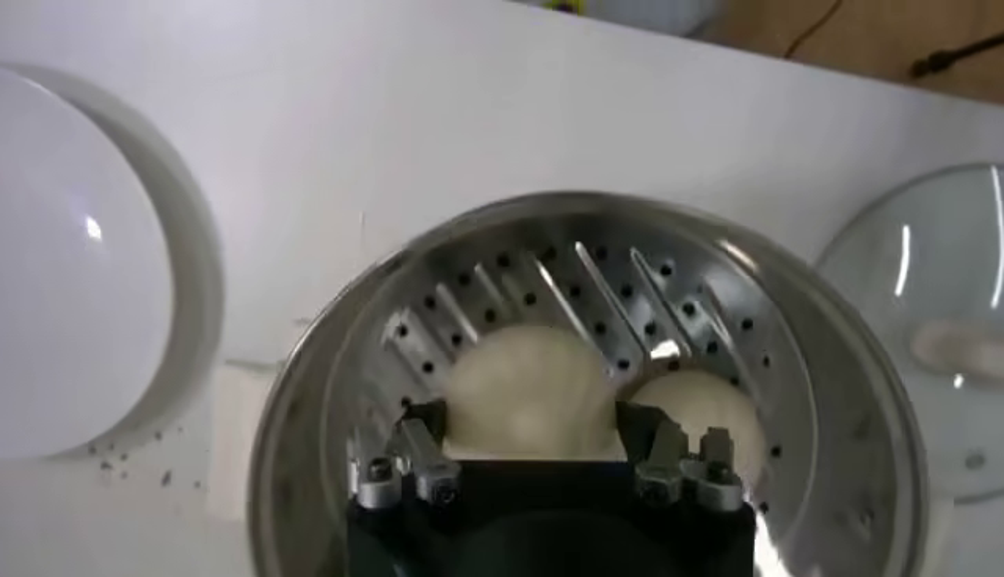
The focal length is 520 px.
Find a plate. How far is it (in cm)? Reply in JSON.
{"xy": [85, 264], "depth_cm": 42.7}
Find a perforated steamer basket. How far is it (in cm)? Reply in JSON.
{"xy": [664, 283], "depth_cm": 27.9}
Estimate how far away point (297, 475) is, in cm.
25.4
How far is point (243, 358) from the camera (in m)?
0.443
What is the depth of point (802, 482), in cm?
29.3
